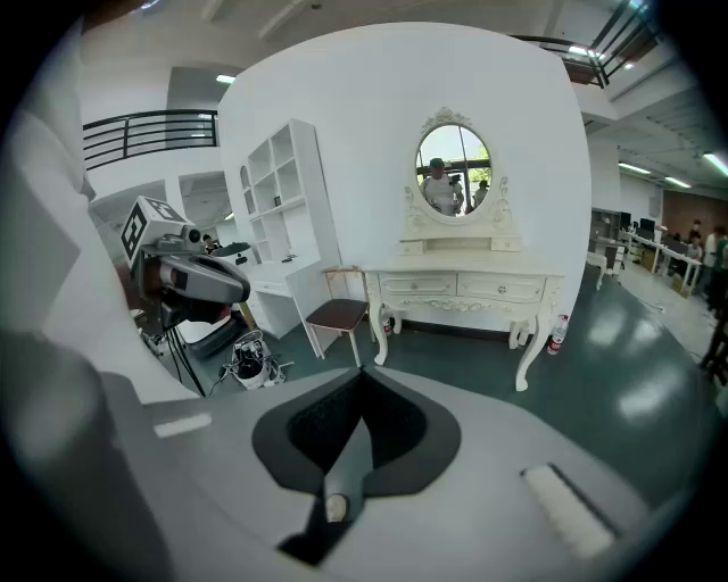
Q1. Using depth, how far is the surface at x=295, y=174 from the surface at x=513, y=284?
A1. 1.75 m

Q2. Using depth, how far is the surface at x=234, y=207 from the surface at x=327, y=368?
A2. 2.43 m

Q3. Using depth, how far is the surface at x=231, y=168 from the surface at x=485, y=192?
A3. 2.84 m

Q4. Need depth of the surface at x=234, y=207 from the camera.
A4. 1.94 m

